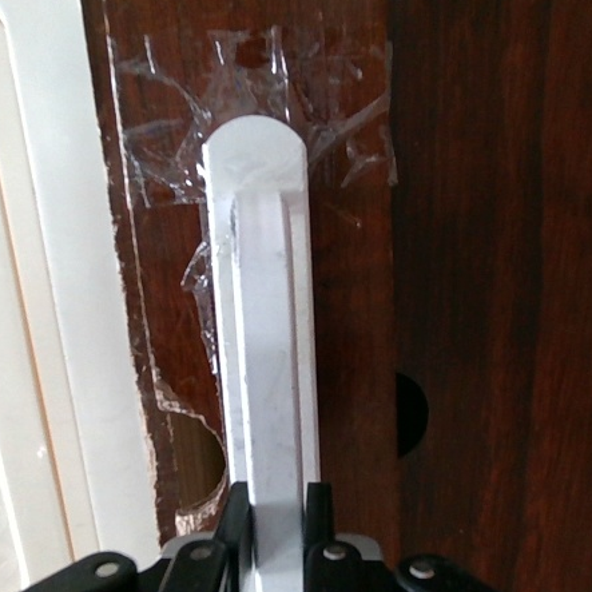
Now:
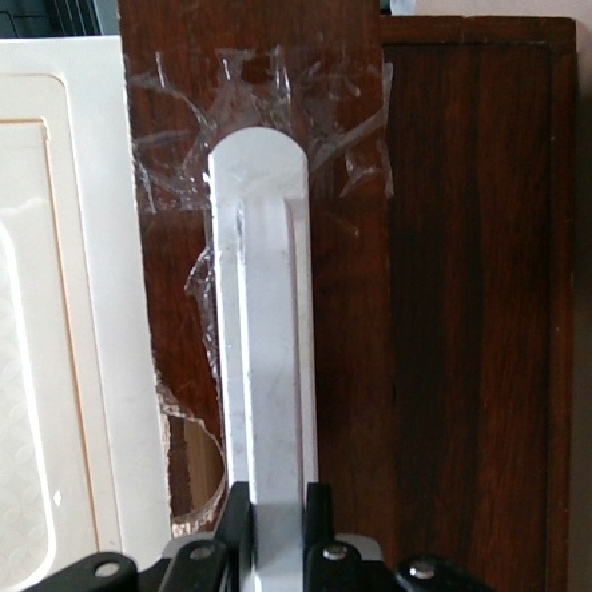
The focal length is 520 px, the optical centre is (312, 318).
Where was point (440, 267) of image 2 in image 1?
[488, 261]
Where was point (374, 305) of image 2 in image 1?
moved
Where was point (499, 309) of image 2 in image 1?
[559, 312]
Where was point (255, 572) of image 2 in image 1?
moved
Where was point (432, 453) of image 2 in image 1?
[470, 483]
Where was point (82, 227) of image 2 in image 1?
[38, 212]
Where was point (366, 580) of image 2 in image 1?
on the gripper
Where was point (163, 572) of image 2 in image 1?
on the gripper
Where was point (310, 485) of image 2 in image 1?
on the gripper
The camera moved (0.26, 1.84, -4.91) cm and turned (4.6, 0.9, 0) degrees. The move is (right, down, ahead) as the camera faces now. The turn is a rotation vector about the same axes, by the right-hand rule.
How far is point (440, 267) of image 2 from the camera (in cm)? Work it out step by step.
In image 1: (488, 261)
Lens distortion: small
Corrected for the turn = (488, 261) rotated by (-4.6, -0.9, 0) degrees = (478, 303)
Shift in x = 478 - 440 = 38 px
Pixels from centre = 478 - 312 = 166 px
Depth = (focal length * move right - pixels from centre * move ahead) / shift = (520 * 0.26 - 166 * (-4.91)) / 38 = (135.2 - (-815.06)) / 38 = 950.26 / 38 = 25.0 cm
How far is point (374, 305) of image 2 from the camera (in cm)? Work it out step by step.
In image 1: it moved, so can't triangulate
Depth ≈ 16.5 cm
